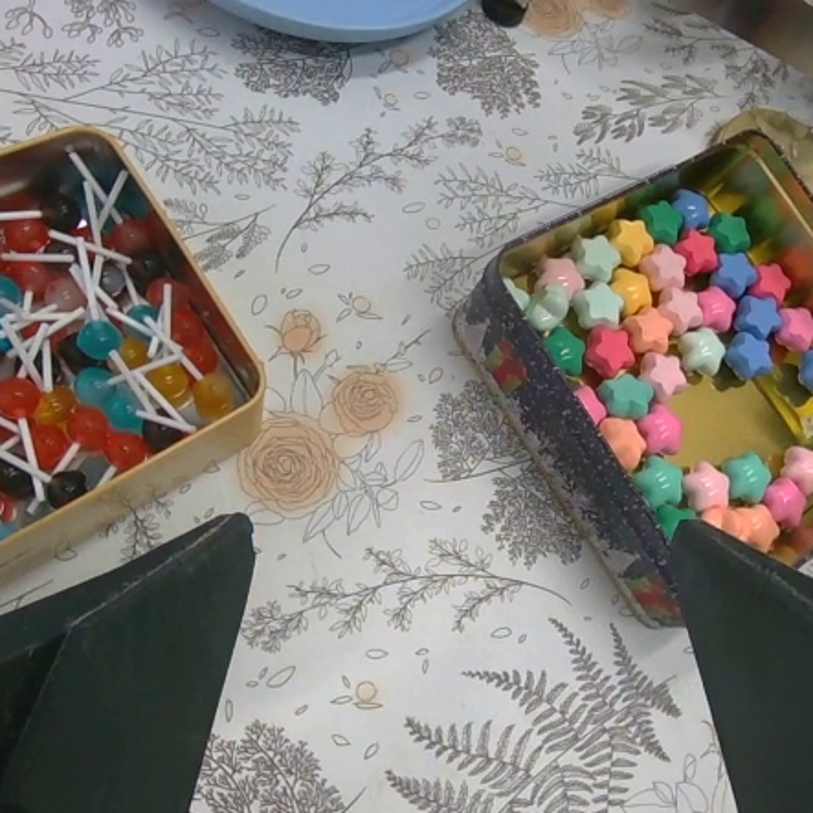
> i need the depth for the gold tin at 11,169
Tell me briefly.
The depth is 24.4 cm.
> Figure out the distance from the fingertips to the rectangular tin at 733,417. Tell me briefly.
24.4 cm.
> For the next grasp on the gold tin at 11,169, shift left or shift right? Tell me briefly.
For the gold tin at 11,169, it's left.
